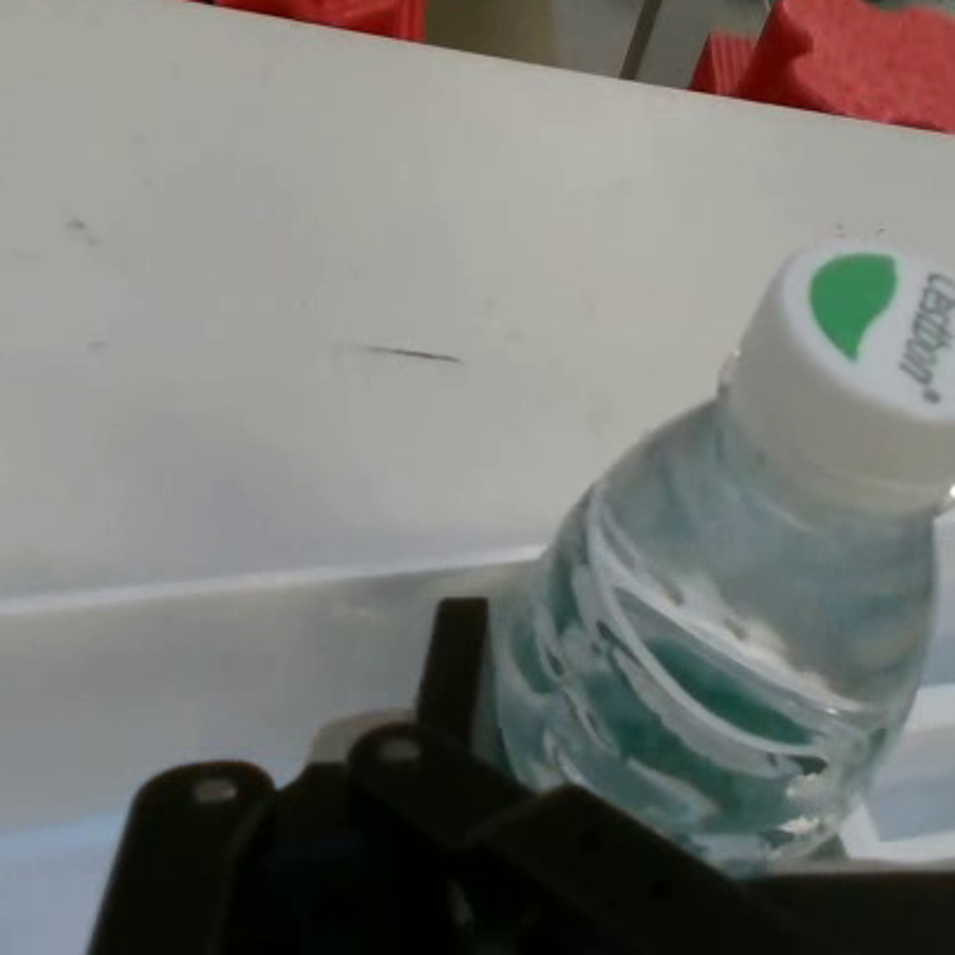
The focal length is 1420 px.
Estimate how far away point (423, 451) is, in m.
0.40
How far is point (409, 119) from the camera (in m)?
0.50
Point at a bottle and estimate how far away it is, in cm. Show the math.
Pixel: (710, 649)
Edges: (609, 471), (932, 609)
Size in pixels = √((932 − 609)² + (609 − 471)²) = 351 px
Real size ≈ 4.9 cm
Depth = focal length × real size / size in pixels = 1420 × 4.9 / 351 = 19.8 cm
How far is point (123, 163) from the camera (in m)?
0.45
